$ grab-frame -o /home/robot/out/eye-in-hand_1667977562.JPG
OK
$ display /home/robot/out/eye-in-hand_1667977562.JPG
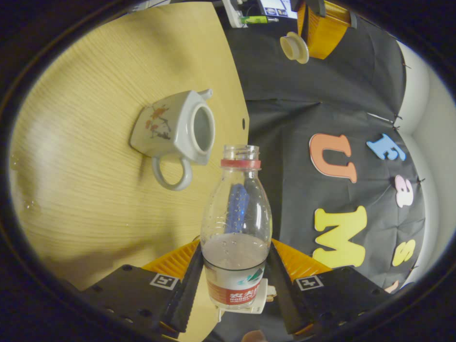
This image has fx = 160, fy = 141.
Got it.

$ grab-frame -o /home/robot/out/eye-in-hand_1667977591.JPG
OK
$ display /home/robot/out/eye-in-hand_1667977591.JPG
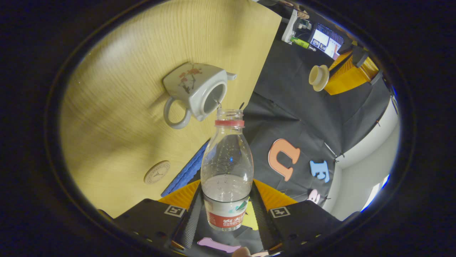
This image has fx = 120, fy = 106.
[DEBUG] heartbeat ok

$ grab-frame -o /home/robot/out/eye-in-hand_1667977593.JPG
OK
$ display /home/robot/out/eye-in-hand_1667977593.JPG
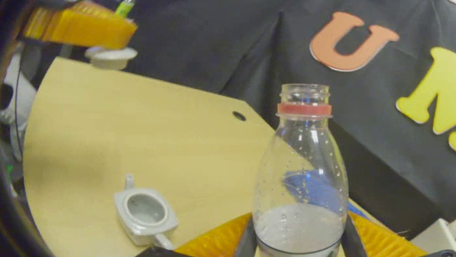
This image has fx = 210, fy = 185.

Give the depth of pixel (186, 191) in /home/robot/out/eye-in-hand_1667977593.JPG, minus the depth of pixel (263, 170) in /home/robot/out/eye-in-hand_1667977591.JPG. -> -404 millimetres.
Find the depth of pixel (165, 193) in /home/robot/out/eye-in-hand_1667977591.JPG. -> ~346 millimetres.
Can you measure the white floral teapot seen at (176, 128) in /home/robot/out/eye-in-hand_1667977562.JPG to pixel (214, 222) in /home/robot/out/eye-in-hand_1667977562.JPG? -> ~75 millimetres.
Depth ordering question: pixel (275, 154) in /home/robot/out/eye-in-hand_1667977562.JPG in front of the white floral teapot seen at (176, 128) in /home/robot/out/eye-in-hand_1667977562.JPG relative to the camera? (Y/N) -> N.
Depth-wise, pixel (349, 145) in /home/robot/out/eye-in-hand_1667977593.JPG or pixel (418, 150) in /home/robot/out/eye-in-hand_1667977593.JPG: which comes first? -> Pixel (418, 150) in /home/robot/out/eye-in-hand_1667977593.JPG.
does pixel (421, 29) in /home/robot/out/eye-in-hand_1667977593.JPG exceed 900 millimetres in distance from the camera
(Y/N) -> N.
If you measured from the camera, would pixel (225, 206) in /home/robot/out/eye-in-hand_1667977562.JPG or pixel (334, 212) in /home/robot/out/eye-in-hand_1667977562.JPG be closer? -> Pixel (225, 206) in /home/robot/out/eye-in-hand_1667977562.JPG.
